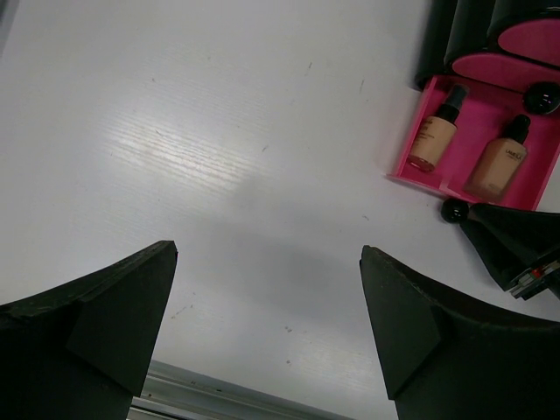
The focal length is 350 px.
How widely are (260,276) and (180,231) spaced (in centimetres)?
10.4

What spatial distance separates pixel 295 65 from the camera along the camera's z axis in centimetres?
38.4

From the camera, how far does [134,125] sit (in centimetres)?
37.0

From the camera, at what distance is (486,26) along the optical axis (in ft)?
0.920

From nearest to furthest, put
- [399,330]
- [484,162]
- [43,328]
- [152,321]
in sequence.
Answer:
[43,328] → [399,330] → [152,321] → [484,162]

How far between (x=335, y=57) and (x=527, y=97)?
19.5cm

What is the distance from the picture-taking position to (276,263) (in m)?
0.398

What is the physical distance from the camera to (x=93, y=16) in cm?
35.8

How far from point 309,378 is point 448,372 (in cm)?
37.7

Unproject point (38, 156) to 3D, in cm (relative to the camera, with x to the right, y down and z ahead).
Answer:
(-25.8, -6.1, 36.2)

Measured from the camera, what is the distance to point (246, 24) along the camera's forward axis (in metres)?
0.375

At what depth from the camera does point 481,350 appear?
0.200ft

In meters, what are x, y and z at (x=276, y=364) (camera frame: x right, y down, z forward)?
(-0.004, 0.180, 0.407)

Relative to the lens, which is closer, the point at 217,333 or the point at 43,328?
the point at 43,328

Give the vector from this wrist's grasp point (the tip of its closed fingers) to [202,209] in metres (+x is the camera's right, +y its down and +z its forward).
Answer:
(-0.080, -0.021, 0.235)

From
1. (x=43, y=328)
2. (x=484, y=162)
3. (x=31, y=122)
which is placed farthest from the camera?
(x=484, y=162)

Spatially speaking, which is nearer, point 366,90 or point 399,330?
point 399,330

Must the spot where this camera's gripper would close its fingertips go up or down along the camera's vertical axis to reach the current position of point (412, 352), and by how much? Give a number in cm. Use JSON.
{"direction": "down", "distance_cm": 2.1}

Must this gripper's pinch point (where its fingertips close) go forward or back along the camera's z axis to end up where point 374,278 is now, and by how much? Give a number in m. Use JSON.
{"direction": "back", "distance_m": 0.023}

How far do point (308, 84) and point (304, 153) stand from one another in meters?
0.078

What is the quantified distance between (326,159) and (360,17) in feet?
0.540

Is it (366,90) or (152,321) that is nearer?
(152,321)

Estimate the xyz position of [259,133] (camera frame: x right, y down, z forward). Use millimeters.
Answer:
(-23, -89, 385)

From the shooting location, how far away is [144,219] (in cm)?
37.9

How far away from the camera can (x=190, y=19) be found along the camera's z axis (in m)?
0.368

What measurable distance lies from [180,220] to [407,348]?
324mm

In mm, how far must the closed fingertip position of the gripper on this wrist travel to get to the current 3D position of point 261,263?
250
